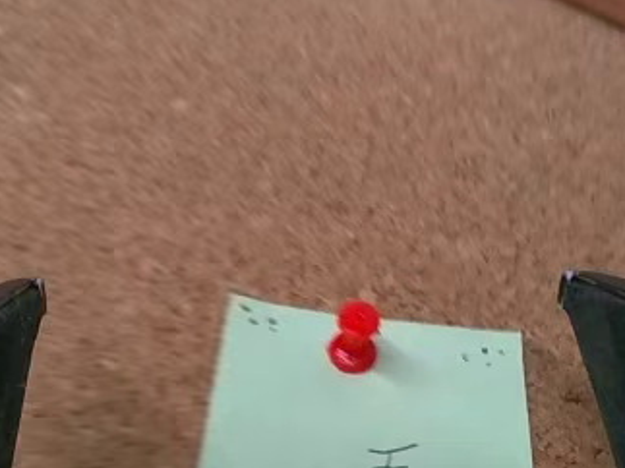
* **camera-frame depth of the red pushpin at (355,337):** 0.120 metres
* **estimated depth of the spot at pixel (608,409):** 0.095 metres
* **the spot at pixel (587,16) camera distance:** 0.198 metres
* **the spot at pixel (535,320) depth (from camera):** 0.138 metres
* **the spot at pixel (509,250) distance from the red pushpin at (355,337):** 0.043 metres
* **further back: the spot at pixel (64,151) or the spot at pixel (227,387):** The spot at pixel (64,151)
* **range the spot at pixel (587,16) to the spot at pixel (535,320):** 0.097 metres
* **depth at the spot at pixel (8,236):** 0.136 metres
